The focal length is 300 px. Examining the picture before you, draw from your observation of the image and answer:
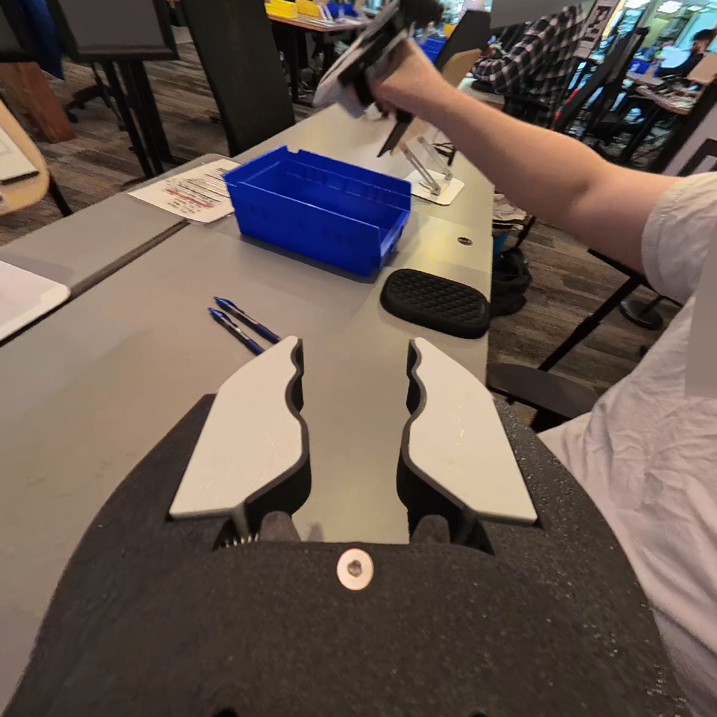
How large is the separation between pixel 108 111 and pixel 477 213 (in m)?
3.65

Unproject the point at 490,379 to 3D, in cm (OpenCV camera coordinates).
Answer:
(25.8, 4.1, 59.0)

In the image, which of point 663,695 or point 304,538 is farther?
point 304,538

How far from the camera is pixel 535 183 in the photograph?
0.41 metres

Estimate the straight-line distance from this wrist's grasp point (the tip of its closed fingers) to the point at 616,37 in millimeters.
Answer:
2501

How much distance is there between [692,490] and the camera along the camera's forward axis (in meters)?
0.23

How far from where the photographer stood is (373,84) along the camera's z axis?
1.329ft

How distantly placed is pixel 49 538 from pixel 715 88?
1060mm

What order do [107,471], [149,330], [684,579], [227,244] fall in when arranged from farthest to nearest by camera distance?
[227,244]
[149,330]
[107,471]
[684,579]

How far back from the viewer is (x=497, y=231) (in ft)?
5.35

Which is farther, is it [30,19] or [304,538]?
[30,19]

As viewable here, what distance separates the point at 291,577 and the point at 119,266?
0.59 m

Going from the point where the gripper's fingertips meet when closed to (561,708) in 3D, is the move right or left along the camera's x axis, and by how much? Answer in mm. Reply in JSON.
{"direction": "right", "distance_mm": 26}

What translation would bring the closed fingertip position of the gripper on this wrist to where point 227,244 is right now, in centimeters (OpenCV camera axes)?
(-23.8, -20.2, 40.7)

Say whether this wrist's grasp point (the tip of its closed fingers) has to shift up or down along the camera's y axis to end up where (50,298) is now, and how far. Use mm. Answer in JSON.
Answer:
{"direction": "up", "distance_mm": 73}

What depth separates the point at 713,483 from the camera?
21.9cm

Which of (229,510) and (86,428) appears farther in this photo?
(86,428)

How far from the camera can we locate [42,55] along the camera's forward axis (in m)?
2.09

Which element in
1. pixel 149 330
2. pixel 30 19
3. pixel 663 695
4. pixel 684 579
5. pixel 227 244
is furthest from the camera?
pixel 30 19

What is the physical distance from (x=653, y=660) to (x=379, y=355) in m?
0.39

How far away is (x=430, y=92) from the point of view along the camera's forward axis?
39.1 cm

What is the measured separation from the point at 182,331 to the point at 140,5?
84.5 centimetres

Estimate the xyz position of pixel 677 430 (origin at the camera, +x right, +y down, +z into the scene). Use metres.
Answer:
(0.272, 0.061, 0.256)

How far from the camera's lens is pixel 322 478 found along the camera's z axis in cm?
31.5

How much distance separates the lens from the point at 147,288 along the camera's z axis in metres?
0.45

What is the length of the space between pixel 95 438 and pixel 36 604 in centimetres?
13.4

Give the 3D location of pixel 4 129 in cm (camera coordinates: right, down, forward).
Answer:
(-37.2, -24.0, 31.6)
